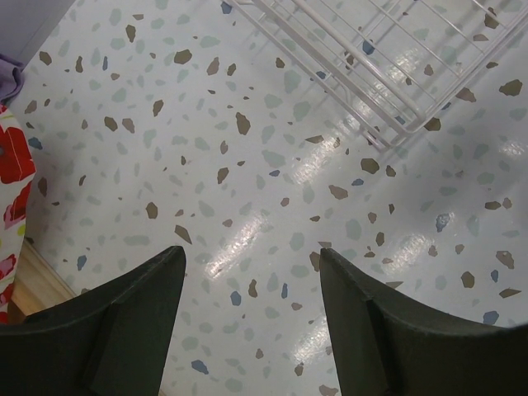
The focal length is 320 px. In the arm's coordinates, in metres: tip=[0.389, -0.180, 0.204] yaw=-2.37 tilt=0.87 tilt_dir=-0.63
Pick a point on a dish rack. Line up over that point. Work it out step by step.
Dish rack: at (393, 59)
Where the gripper would land: (295, 226)
Gap right in the picture ≈ 0.098 m
Gap up in the picture ≈ 0.167 m
Picture right, in the arm's axes = (cos(yaw), sin(yaw)) = (cos(-2.37), sin(-2.37)) = (-0.717, -0.697)
Picture up, in the arm's axes = (-sin(yaw), cos(yaw)) = (0.697, -0.717)
Move = gap right · picture right + gap up · picture up = 0.098 · (-0.717, -0.697) + 0.167 · (0.697, -0.717) = (0.046, -0.188) m
Target = tip + move = (0.389, -0.180) + (0.046, -0.188) = (0.435, -0.368) m
Distance to move = √(0.046² + (-0.188)²) = 0.194 m
Lined up before moving (within 0.02 m)? 0.194 ≥ 0.02, so no
